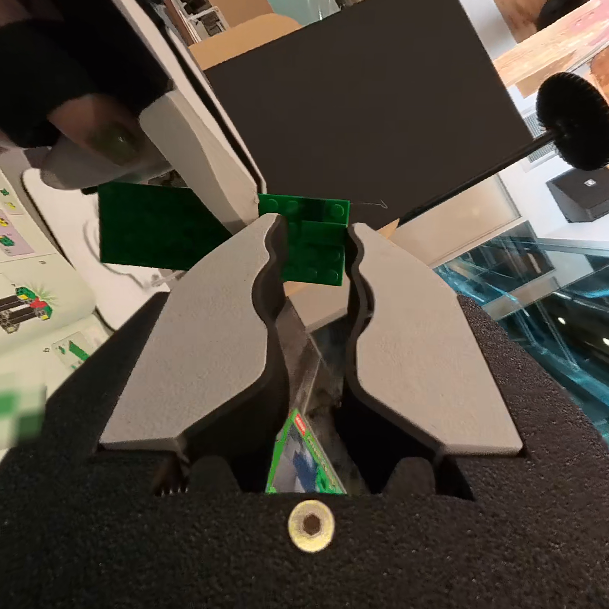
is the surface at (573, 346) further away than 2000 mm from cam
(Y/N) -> Y
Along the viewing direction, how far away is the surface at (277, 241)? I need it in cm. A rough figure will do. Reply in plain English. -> The distance between the lens and the surface at (277, 241) is 12 cm.
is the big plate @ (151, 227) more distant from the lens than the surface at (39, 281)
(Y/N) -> N
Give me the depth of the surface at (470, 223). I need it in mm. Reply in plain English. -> The surface at (470, 223) lies at roughly 3685 mm from the camera.
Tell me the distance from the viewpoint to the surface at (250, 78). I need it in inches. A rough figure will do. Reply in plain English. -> The z-distance from the camera to the surface at (250, 78) is 19 in.
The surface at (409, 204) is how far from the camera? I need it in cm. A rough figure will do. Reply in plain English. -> Along the camera's viewing axis, the surface at (409, 204) is 51 cm out.
